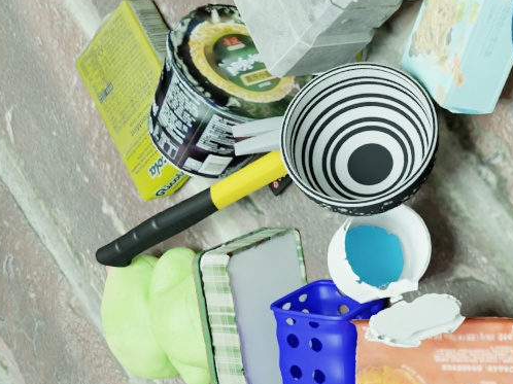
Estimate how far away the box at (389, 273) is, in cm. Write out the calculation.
Endpoints: (363, 217), (419, 345)
Actual span ≈ 11.2 cm
Span in the image = √((419 − 363)² + (345 − 217)²) = 140 px
Focal length ≈ 950 px
Depth = focal length × actual span ÷ span in the image = 950 × 11.2 ÷ 140 = 76.0 cm
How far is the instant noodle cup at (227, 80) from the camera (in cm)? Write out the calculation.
Endpoints: (248, 29), (159, 152)
Actual span ≈ 13.7 cm
Span in the image = √((248 − 159)² + (152 − 29)²) = 152 px
Depth = focal length × actual span ÷ span in the image = 950 × 13.7 ÷ 152 = 85.6 cm
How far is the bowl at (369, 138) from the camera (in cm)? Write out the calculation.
Endpoints: (279, 136), (438, 136)
Actual span ≈ 12.3 cm
Span in the image = 438 − 279 = 159 px
Depth = focal length × actual span ÷ span in the image = 950 × 12.3 ÷ 159 = 73.5 cm
